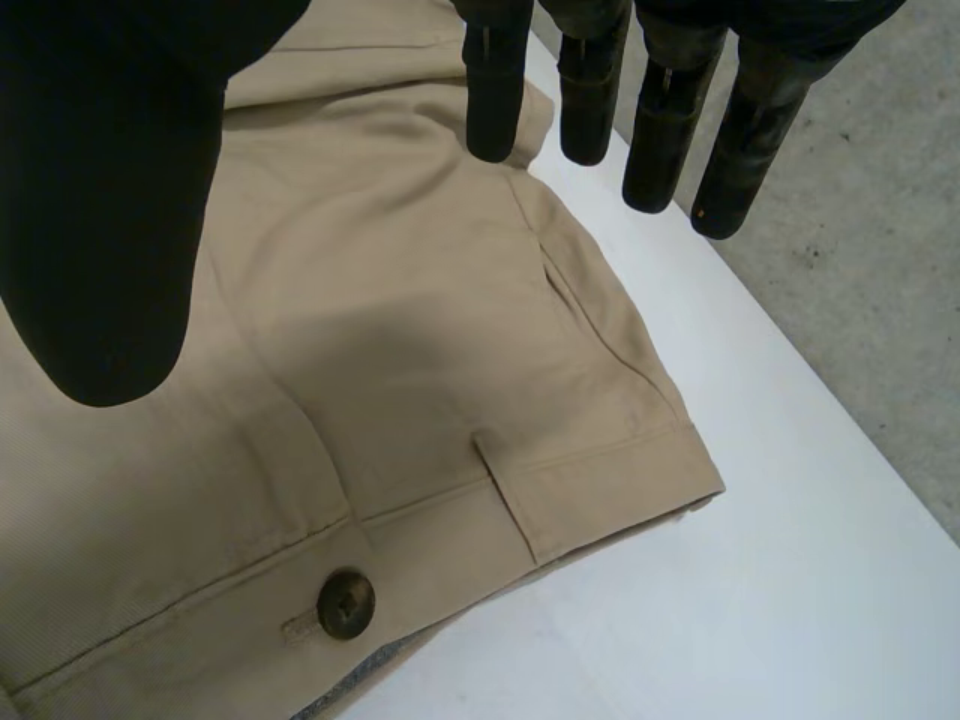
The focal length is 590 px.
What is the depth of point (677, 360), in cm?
44.6
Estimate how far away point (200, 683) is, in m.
0.160
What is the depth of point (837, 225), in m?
0.614
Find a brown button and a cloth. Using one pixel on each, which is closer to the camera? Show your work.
Brown button: at (348, 600), depth ≈ 19.0 cm
Cloth: at (417, 396), depth ≈ 25.8 cm
Comparison: 19.0 < 25.8
Closer: brown button
